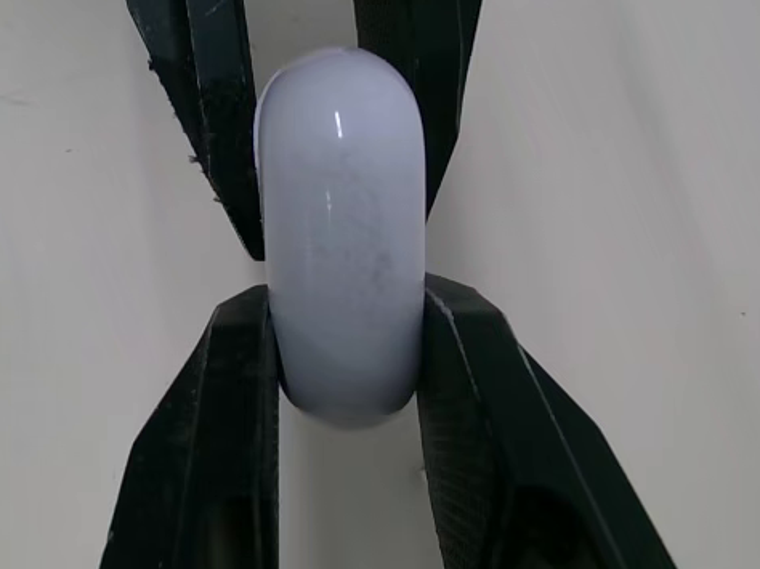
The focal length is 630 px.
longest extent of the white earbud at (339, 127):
0.05m
